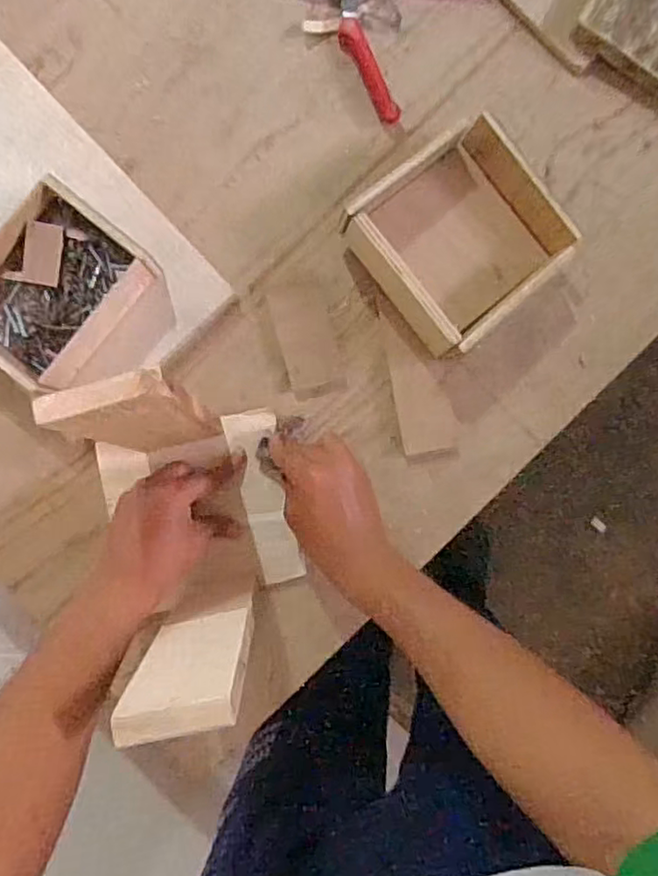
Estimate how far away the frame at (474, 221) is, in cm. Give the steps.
Endpoints: (385, 297), (539, 180)
True span ≈ 16.6 cm
Span in pixels = √((539 - 385)² + (297 - 180)²) = 193 px
Focal length ≈ 630 px
Depth = focal length · true span / span in pixels = 630 · 16.6 / 193 = 54.2 cm
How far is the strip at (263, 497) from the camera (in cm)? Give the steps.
Endpoints: (247, 411), (289, 581)
True span ≈ 15.5 cm
Span in pixels = √((289 - 247)² + (581 - 411)²) = 175 px
Depth = focal length · true span / span in pixels = 630 · 15.5 / 175 = 55.8 cm
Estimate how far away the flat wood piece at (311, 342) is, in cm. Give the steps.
Endpoints: (291, 284), (321, 395)
True span ≈ 10.3 cm
Span in pixels = √((321 - 291)² + (395 - 284)²) = 115 px
Depth = focal length · true span / span in pixels = 630 · 10.3 / 115 = 56.4 cm
